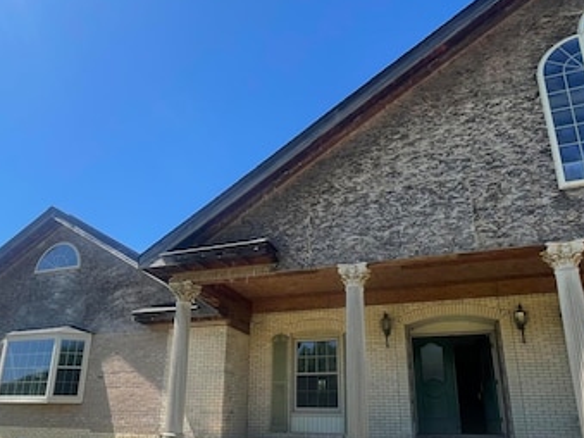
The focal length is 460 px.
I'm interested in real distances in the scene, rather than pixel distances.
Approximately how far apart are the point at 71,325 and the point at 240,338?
193 inches

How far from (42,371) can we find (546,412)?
38.0 feet

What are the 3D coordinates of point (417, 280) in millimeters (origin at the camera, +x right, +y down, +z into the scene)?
(2530, 1306, 9285)

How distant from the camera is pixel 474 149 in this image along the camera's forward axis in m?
7.91

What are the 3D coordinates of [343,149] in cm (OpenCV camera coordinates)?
(95, -123, 889)

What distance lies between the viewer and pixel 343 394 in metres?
9.67

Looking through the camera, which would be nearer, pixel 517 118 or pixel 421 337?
pixel 517 118

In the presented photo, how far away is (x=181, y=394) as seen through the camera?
814 centimetres

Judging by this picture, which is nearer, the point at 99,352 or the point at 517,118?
the point at 517,118

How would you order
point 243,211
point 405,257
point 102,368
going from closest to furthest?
point 405,257 → point 243,211 → point 102,368

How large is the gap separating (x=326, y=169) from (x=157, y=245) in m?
3.56

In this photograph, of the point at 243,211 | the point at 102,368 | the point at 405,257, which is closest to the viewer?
the point at 405,257

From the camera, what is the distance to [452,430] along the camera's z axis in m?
9.45

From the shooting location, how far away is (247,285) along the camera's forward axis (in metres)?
9.76

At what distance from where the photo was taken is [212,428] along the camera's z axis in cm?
928

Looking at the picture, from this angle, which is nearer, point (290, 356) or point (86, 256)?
point (290, 356)

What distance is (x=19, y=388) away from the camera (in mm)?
11335

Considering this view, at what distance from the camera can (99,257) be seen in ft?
41.6

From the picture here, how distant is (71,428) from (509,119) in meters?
11.6

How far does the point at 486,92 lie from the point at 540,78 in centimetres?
81

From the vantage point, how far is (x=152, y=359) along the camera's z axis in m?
10.6

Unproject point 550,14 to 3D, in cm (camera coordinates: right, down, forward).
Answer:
(450, -347, 876)

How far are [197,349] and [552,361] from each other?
721 cm
